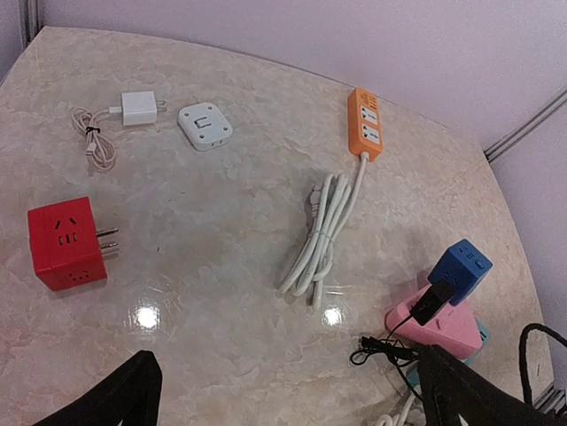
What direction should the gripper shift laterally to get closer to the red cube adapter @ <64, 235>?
left
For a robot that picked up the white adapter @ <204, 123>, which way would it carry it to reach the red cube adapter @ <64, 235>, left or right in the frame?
left
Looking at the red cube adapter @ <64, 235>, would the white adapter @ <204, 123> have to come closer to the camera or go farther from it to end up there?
closer
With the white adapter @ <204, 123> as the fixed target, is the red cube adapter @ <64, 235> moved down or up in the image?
up
